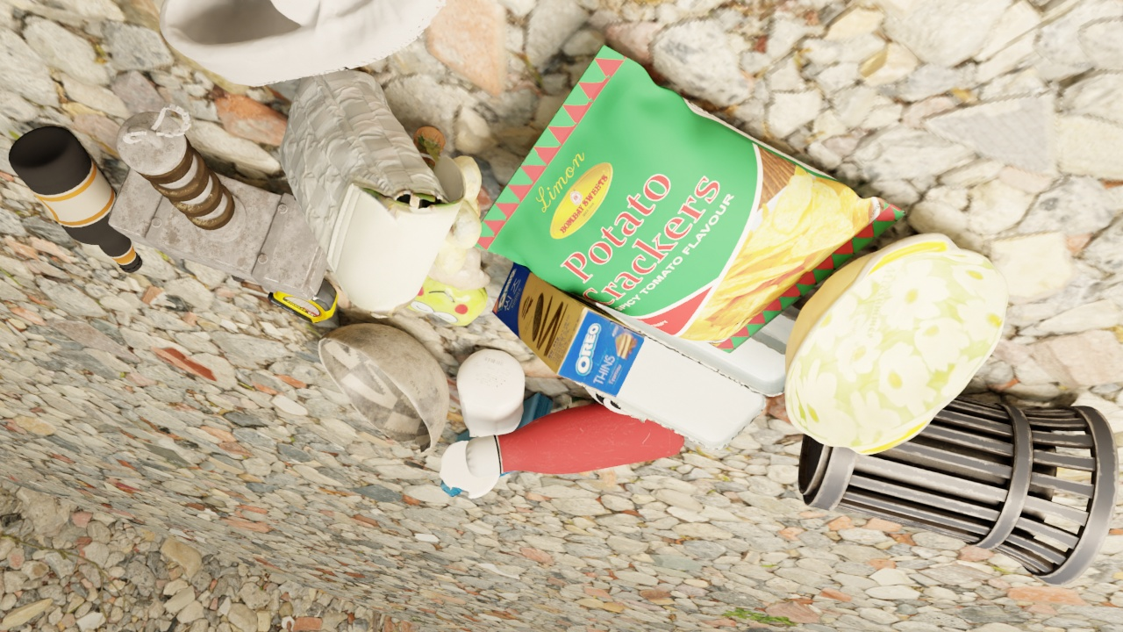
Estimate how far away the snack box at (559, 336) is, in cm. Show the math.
Edge pixels: (498, 296), (628, 372)
Actual size across the view: about 12.6 cm
Size in pixels = sqrt((628 - 498)^2 + (372 - 296)^2) = 151 px
Focal length: about 810 px
Depth = focal length * actual size / size in pixels = 810 * 12.6 / 151 = 67.6 cm
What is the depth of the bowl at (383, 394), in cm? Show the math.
Edge pixels: (328, 332), (437, 442)
Actual size across the view: about 17.8 cm
Size in pixels = sqrt((437 - 328)^2 + (442 - 332)^2) = 155 px
Depth = focal length * actual size / size in pixels = 810 * 17.8 / 155 = 93.0 cm
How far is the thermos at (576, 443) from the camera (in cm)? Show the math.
Edge pixels: (500, 466), (682, 436)
Actual size across the view: about 20.4 cm
Size in pixels = sqrt((682 - 500)^2 + (466 - 436)^2) = 184 px
Depth = focal length * actual size / size in pixels = 810 * 20.4 / 184 = 89.8 cm
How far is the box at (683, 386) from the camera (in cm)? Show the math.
Edge pixels: (621, 387), (783, 387)
Actual size across the view: about 15.0 cm
Size in pixels = 783 - 621 = 162 px
Depth = focal length * actual size / size in pixels = 810 * 15.0 / 162 = 75.0 cm
